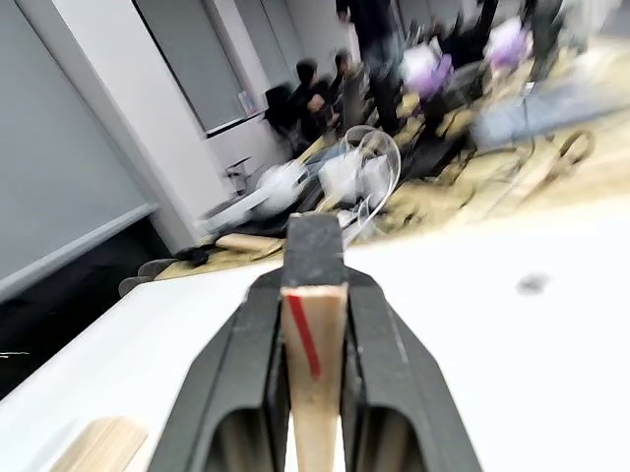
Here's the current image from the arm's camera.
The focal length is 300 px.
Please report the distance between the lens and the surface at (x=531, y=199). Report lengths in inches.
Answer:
The camera is 16.3 in from the surface at (x=531, y=199).
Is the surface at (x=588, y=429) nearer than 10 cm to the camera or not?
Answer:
no
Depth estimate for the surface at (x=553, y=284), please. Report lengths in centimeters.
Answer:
27.9 cm or so.
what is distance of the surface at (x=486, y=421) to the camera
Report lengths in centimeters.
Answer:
I'd estimate 20.8 cm.
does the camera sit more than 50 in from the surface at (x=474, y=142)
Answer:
no
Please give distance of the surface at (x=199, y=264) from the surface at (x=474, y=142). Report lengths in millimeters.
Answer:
Looks like 668 mm.
